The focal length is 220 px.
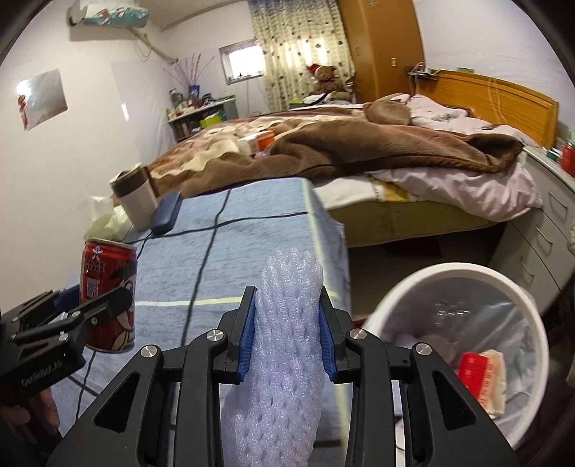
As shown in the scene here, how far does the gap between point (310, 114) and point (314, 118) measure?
0.725 ft

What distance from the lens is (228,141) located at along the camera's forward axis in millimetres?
804

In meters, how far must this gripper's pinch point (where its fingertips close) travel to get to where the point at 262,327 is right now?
0.034

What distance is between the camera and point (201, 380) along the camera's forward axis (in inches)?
2.11

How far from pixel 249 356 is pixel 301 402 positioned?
0.030 m

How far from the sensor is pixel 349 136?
1.882ft

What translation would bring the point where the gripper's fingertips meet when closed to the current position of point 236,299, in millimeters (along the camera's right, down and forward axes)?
(-52, 31, 110)

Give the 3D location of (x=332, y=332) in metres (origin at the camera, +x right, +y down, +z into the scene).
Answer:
(0.019, 0.036, 0.079)

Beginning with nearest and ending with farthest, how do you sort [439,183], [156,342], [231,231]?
[156,342], [231,231], [439,183]

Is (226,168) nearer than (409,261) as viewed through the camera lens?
Yes

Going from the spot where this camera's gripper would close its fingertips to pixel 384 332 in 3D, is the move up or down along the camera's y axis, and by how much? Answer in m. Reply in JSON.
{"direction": "down", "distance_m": 0.055}

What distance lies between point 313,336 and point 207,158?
2.767ft

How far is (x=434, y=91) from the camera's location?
109.8 cm

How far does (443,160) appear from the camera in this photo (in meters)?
0.471

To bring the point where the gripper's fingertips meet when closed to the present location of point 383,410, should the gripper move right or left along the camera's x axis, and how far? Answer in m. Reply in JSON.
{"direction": "right", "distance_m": 0.026}

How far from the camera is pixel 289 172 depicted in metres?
0.632

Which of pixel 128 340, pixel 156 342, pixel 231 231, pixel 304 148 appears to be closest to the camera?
pixel 128 340

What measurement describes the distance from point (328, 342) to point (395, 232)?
2.008 ft

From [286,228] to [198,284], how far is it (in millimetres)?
146

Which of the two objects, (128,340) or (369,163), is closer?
(128,340)

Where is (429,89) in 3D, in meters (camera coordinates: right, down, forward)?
(1.150, -1.161, 1.130)

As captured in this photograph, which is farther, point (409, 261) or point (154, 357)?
point (409, 261)

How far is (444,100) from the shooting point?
1030 mm

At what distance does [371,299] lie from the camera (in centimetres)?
71.1

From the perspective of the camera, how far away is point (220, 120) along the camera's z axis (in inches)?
79.87

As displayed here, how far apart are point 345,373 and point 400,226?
61.9cm

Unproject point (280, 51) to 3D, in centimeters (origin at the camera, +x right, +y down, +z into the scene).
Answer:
(-1.9, -205.9, 177.3)
